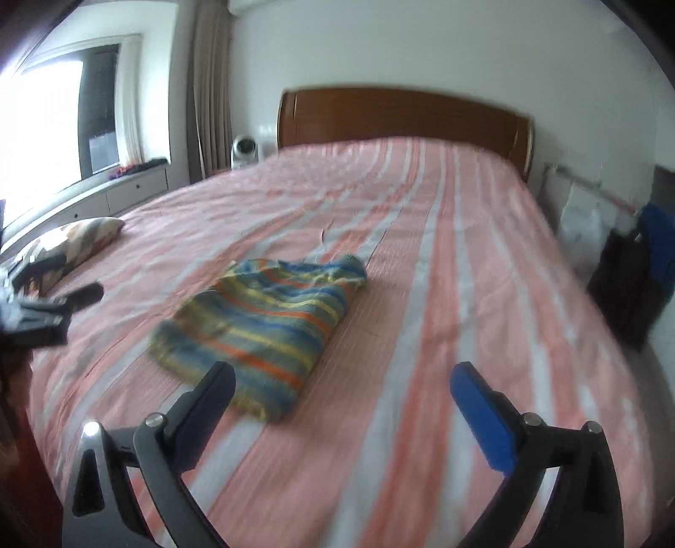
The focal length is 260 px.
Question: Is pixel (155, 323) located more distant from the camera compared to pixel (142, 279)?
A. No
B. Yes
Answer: A

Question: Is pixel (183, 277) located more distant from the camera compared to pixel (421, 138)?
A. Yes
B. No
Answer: B

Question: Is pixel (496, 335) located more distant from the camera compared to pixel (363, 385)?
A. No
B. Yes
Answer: B

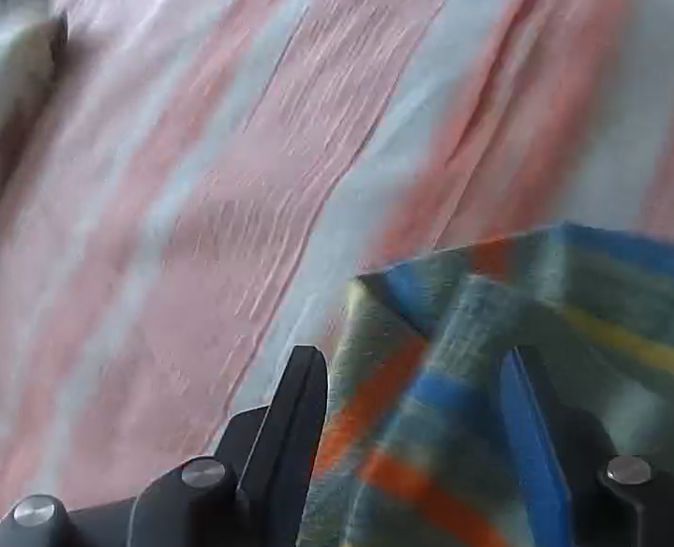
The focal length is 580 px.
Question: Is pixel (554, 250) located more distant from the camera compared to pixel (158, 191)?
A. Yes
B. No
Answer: B

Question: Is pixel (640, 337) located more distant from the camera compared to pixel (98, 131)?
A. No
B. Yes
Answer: A

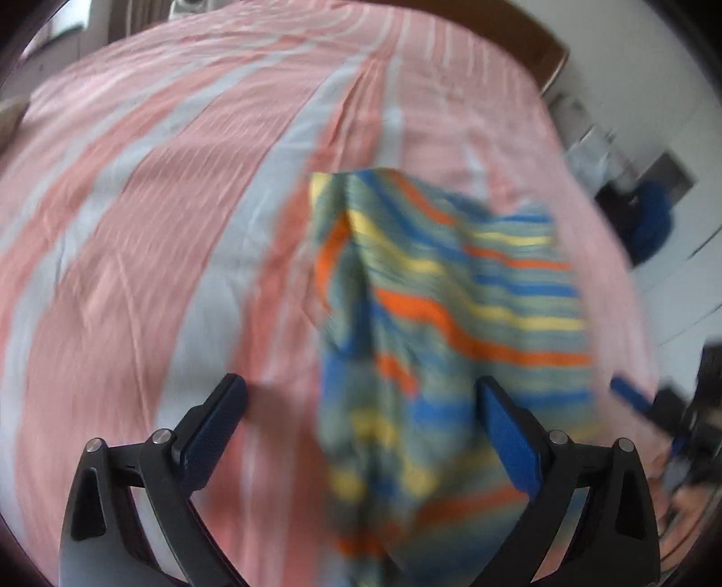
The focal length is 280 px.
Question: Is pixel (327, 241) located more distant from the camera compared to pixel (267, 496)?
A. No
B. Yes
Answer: B

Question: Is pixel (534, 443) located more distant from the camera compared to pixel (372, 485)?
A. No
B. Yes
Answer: A

